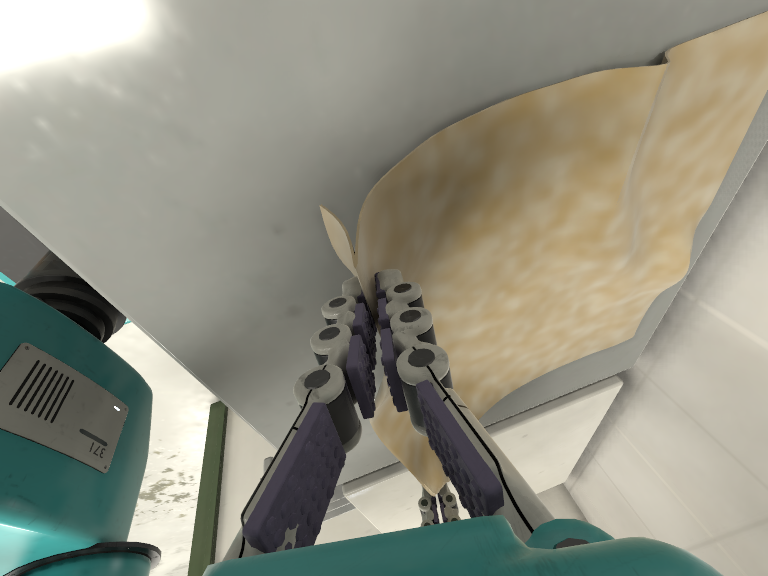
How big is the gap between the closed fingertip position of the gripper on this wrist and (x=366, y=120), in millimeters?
117

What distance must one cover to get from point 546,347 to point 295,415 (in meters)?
0.327

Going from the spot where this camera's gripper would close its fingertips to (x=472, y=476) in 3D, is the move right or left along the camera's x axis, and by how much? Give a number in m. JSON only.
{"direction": "right", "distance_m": 0.020}

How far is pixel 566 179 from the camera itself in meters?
0.257

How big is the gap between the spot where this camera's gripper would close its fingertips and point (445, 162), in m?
0.113

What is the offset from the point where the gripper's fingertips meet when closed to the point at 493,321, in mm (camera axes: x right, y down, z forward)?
(124, 27, 203)

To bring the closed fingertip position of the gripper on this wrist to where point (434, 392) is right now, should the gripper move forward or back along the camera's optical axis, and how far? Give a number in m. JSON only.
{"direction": "back", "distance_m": 0.070}

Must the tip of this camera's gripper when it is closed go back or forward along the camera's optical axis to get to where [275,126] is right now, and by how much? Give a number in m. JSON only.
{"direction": "forward", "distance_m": 0.030}

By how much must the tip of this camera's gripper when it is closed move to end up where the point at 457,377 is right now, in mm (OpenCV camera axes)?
(95, 102, 250)

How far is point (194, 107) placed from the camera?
164mm

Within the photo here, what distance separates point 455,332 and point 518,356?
12.8 cm

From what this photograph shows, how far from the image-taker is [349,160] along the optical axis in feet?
0.662

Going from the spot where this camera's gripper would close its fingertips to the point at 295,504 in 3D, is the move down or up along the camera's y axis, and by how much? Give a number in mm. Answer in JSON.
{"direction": "down", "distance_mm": 37}

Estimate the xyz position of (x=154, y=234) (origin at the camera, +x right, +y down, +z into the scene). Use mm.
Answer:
(-141, -33, 196)

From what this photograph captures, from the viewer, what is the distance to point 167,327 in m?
0.240

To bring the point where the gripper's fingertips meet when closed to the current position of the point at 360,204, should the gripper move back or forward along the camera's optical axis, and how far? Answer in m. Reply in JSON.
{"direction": "forward", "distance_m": 0.073}

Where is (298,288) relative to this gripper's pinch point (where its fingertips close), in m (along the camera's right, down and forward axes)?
(-0.064, -0.009, 0.103)

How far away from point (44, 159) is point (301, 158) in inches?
4.91

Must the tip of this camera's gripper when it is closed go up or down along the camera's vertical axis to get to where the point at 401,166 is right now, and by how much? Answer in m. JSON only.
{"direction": "up", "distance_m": 0.076}

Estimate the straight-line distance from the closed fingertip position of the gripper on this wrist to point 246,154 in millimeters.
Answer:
119
